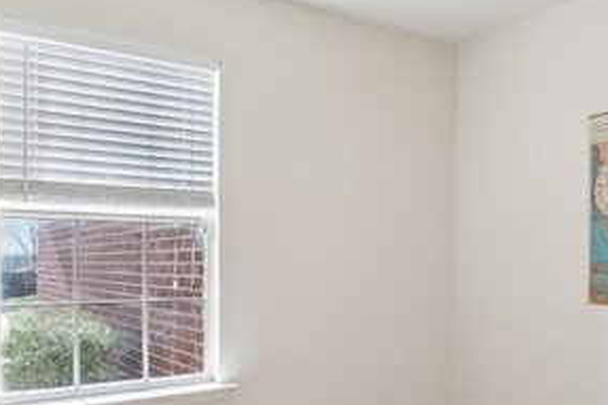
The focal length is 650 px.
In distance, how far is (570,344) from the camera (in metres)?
3.26

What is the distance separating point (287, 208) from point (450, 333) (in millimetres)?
1407

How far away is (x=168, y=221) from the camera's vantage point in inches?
127

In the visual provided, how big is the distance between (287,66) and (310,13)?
1.12 ft

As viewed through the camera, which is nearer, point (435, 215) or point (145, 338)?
point (145, 338)

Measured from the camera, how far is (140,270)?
317 cm

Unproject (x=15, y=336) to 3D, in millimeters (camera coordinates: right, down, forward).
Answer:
(-1186, 572, 2880)

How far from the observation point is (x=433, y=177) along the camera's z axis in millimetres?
4069

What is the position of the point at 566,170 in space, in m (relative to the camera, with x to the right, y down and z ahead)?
(1.41, -0.17, 3.36)

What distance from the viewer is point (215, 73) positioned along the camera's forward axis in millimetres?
3378

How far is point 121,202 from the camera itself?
3098mm

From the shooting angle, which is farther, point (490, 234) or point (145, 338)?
point (490, 234)

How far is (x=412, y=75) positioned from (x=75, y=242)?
2161 mm

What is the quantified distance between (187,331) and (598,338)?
81.4 inches

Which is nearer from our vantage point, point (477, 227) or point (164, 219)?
point (164, 219)

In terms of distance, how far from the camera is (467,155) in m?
4.07

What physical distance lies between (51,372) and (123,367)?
302mm

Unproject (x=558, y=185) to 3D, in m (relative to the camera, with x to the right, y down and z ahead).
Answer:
(1.38, -0.09, 3.40)

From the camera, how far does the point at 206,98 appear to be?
3366 millimetres

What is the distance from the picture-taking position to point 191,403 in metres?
3.15

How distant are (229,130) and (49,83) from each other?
0.81m
